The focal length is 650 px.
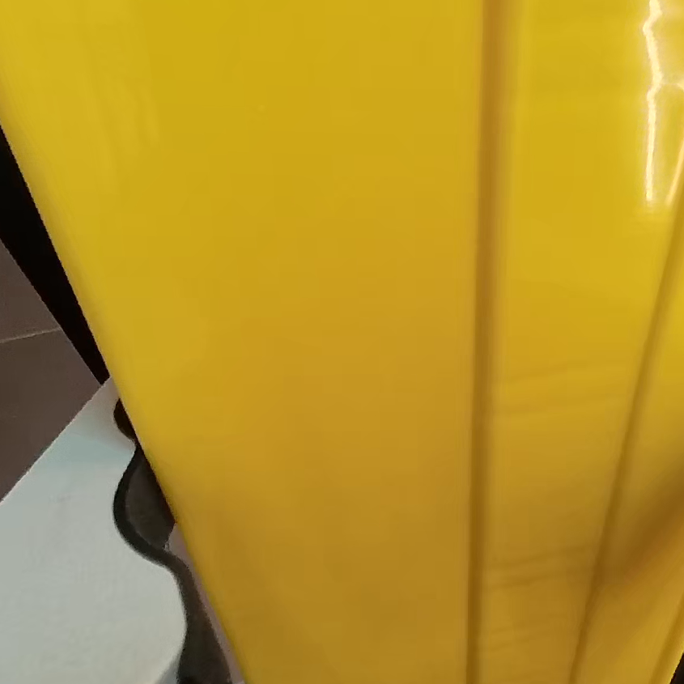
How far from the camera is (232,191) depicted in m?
0.083

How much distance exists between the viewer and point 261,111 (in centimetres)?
7.8

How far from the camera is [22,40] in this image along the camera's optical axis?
74mm

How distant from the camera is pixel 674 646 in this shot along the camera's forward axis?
140 mm

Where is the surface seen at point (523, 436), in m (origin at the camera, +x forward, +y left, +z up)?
(0.104, -0.031, -0.016)

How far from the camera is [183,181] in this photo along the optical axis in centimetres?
8.2

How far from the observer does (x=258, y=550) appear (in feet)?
0.372

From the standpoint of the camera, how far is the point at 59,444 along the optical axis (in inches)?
4.32

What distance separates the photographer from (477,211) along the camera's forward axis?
3.30 inches

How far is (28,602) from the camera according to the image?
8.0 cm
